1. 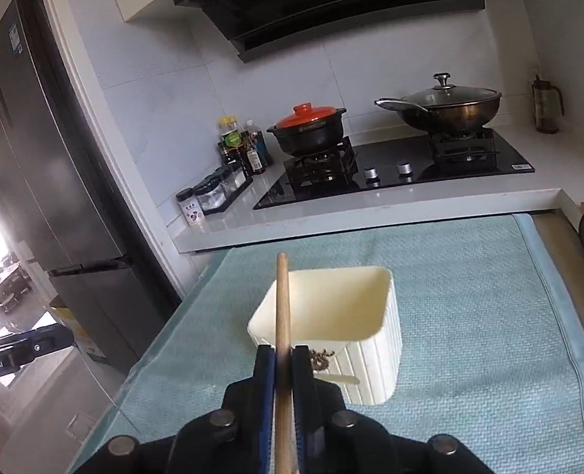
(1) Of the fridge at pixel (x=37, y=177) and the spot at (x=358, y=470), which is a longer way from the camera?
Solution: The fridge at pixel (x=37, y=177).
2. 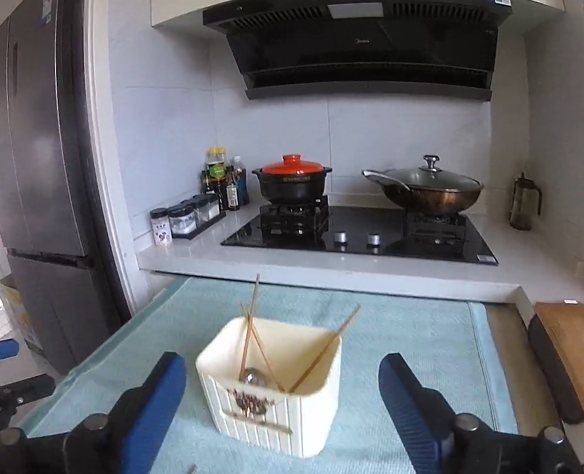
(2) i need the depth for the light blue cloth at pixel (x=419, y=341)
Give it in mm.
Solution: 565mm.
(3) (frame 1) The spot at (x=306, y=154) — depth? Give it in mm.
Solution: 963mm.
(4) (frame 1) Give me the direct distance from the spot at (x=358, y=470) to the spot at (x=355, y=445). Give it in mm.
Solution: 9mm.
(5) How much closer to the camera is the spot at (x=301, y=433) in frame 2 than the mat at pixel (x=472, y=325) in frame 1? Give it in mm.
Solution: 80mm.
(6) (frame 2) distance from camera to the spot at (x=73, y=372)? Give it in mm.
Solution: 489mm.
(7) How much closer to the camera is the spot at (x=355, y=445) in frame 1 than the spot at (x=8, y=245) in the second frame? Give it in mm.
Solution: 1080mm.
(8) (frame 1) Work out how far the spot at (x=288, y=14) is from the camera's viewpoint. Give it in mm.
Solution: 895mm.
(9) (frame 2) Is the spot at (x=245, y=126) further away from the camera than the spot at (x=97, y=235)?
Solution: Yep.
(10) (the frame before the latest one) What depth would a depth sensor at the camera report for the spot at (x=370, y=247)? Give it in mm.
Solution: 668mm.
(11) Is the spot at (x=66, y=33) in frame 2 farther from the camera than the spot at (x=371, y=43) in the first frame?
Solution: Nope.
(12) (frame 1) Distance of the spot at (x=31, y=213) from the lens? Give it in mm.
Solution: 1094mm.
